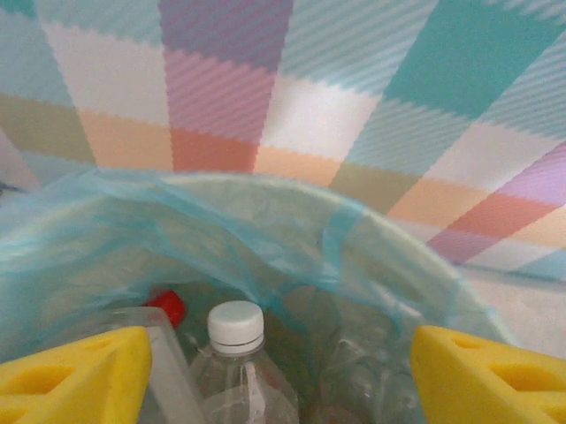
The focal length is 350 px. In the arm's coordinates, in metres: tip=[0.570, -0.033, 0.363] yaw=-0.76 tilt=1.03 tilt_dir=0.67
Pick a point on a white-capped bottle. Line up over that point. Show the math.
White-capped bottle: at (237, 329)
Spot straight below the gripper: (232, 386)
Offset right in the image ≈ -0.001 m
Offset up in the image ≈ 0.027 m
Image right, in the arm's axes = (cos(yaw), sin(yaw)) = (cos(-0.76), sin(-0.76)) = (0.725, -0.689)
Image up, in the arm's axes = (-sin(yaw), cos(yaw)) = (0.689, 0.725)
Move = offset right * image right + offset up * image up = -0.001 * (0.725, -0.689) + 0.027 * (0.689, 0.725) = (0.018, 0.020) m
Goal = tip + move = (0.570, -0.033) + (0.018, 0.020) = (0.588, -0.013) m
Length of the move = sqrt(0.018^2 + 0.020^2) = 0.027 m
Lined up before the move (within 0.02 m)? 0.027 >= 0.02, so no
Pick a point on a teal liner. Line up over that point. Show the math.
Teal liner: at (266, 206)
Spot straight below the gripper: (232, 386)
Offset right in the image ≈ 0.003 m
Offset up in the image ≈ 0.072 m
Image right, in the arm's axes = (cos(yaw), sin(yaw)) = (cos(-0.76), sin(-0.76)) = (0.725, -0.689)
Image up, in the arm's axes = (-sin(yaw), cos(yaw)) = (0.689, 0.725)
Move = offset right * image right + offset up * image up = 0.003 * (0.725, -0.689) + 0.072 * (0.689, 0.725) = (0.052, 0.050) m
Goal = tip + move = (0.570, -0.033) + (0.052, 0.050) = (0.622, 0.017) m
Length of the move = sqrt(0.052^2 + 0.050^2) = 0.072 m
Lined up before the move (within 0.02 m)? 0.072 >= 0.02, so no
